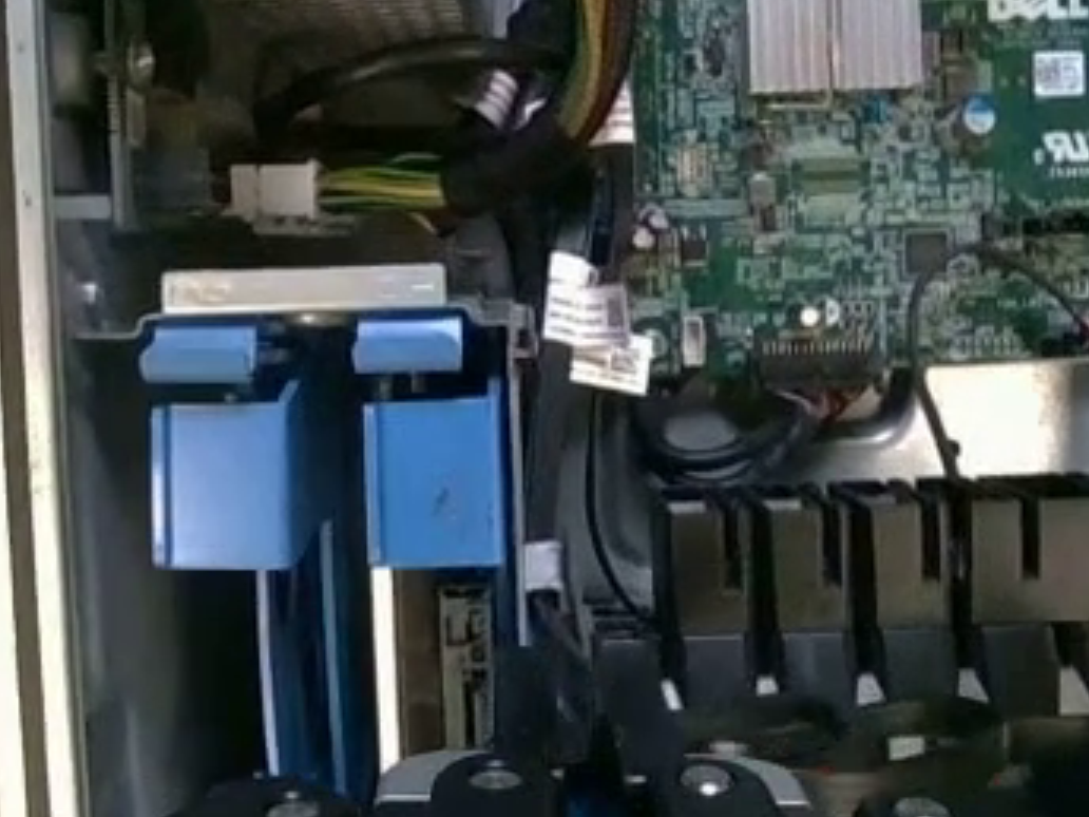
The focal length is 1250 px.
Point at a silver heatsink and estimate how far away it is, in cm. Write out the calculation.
Pixel: (837, 14)
Edges: (747, 9), (918, 0)
Apparent span = √((918 − 747)² + (9 − 0)²) = 171 px
Real span ≈ 4.3 cm
Depth = focal length × real span / apparent span = 1250 × 4.3 / 171 = 31.4 cm
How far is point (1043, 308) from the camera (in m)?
0.329
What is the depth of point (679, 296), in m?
0.332
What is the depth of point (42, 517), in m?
0.183
